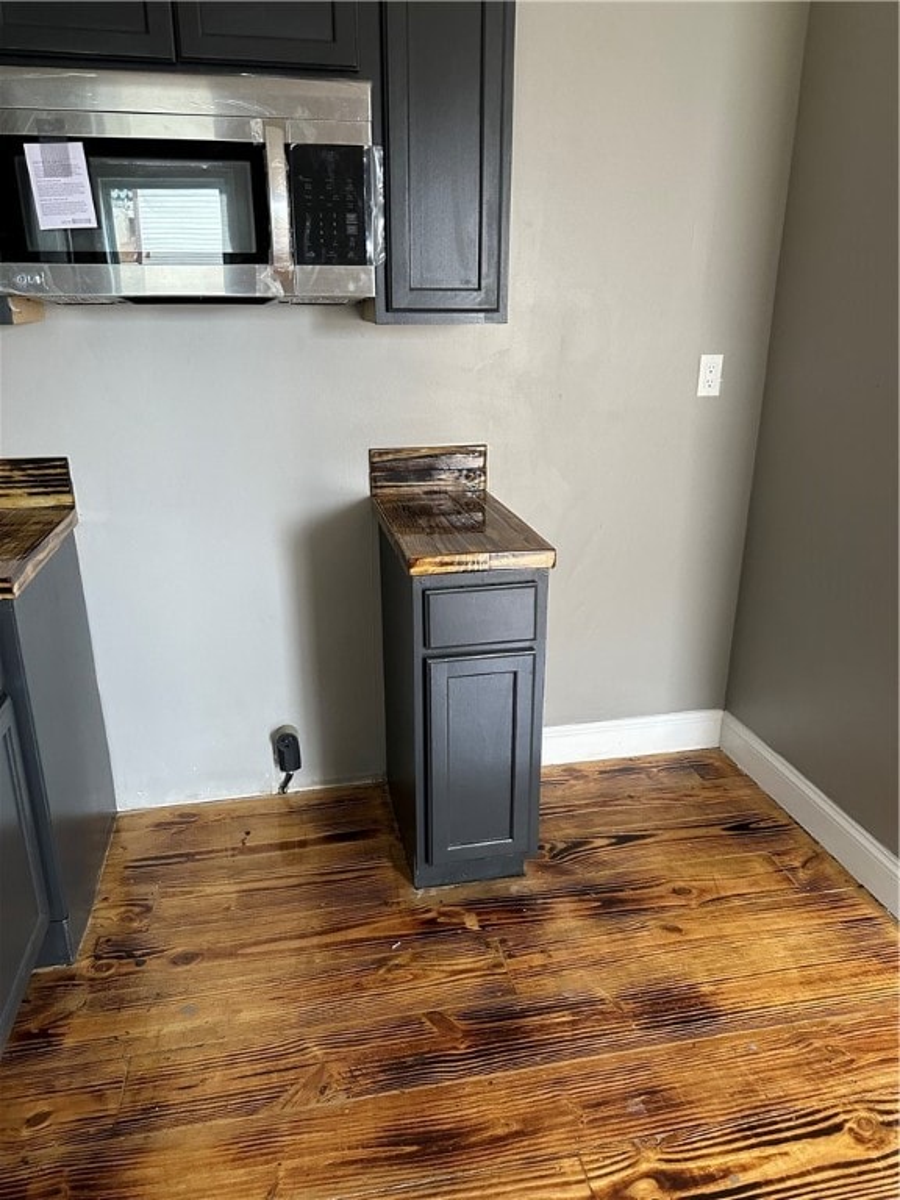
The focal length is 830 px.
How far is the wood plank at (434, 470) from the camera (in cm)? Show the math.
Endpoints: (368, 471), (488, 468)
Physical size ≈ 33.1 cm
Apparent size = √((488 − 368)² + (471 − 468)²) = 120 px
Distance from the camera = focal length × physical size ÷ apparent size = 830 × 33.1 ÷ 120 = 228.9 cm
